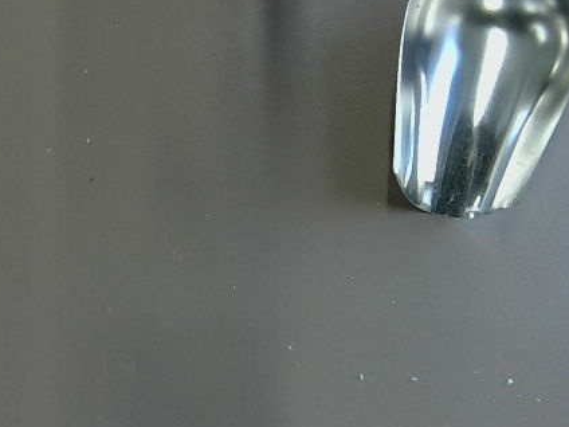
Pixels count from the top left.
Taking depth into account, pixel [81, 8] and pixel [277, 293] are 20.8 cm apart.
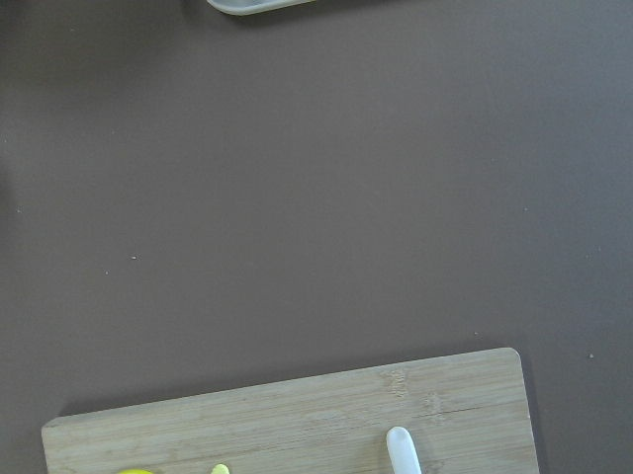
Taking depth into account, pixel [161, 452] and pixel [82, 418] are 6.1 cm apart.
